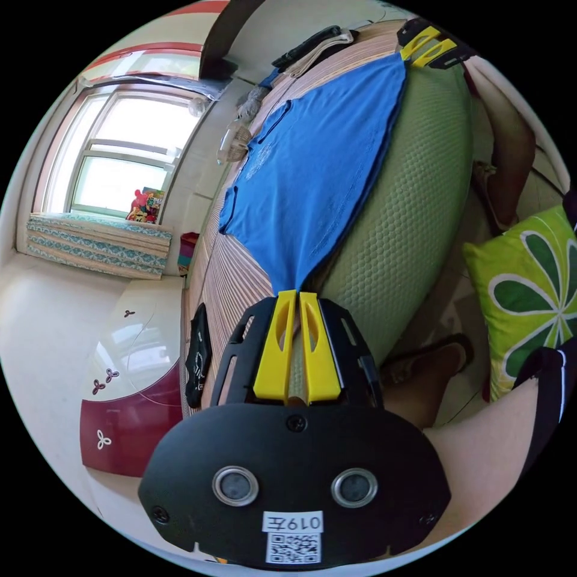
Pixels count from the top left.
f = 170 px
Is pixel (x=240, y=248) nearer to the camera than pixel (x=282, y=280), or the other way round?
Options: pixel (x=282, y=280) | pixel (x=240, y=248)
pixel (x=282, y=280)
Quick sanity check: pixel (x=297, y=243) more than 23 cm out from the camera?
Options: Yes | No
Yes
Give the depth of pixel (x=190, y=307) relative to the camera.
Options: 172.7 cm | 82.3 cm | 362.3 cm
172.7 cm
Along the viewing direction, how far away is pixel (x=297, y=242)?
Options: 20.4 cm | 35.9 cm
35.9 cm
